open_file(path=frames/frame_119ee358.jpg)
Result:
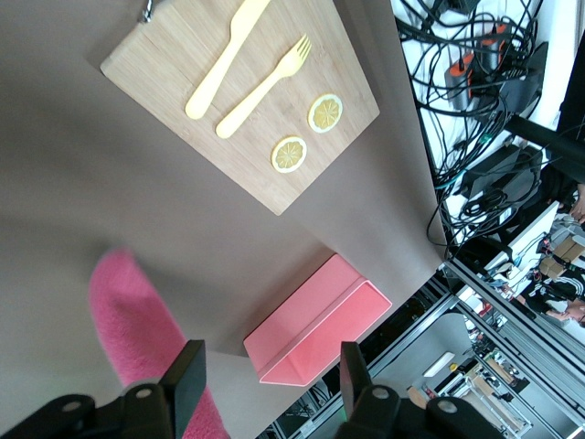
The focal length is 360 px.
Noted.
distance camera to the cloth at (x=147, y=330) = 42 cm
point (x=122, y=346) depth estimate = 40 cm
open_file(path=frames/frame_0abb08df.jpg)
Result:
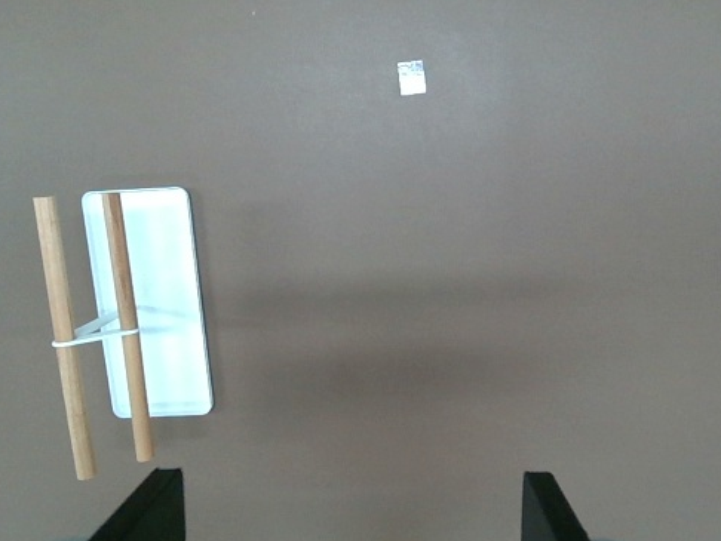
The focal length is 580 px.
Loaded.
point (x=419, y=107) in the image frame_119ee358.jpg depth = 66 cm
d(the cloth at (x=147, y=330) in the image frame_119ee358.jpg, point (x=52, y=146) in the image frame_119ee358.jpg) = 22 cm
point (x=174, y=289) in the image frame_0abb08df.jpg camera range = 59 cm
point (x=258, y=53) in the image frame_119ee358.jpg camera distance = 41 cm
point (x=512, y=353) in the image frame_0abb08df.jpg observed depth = 59 cm
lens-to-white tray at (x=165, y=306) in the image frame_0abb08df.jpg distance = 60 cm
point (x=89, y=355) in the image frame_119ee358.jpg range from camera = 57 cm
